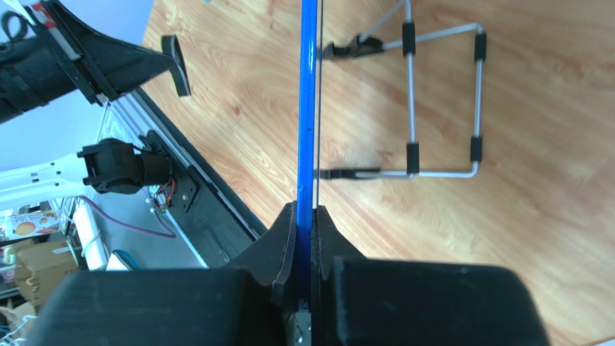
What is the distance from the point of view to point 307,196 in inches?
4.47

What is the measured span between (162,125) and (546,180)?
25.22 inches

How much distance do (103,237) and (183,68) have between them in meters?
0.669

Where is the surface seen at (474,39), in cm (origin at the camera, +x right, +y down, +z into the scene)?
(17.3, -13.4, 31.0)

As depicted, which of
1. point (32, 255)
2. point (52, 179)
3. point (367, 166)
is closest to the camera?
point (367, 166)

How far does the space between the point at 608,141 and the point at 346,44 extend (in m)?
0.277

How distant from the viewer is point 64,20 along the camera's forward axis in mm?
289

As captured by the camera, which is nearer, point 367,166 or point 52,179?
point 367,166

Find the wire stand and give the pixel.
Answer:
(411, 101)

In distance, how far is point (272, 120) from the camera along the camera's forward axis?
47.0cm

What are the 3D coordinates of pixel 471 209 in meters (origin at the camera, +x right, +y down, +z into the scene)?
(0.174, 0.039, 0.320)

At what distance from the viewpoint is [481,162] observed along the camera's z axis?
312mm

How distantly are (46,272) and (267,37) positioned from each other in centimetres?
320.8

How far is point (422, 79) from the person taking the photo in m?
0.341

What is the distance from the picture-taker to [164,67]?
0.362 meters

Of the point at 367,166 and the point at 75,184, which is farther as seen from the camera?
the point at 75,184

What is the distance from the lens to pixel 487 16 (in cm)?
30.2

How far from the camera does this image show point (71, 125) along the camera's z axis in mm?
750
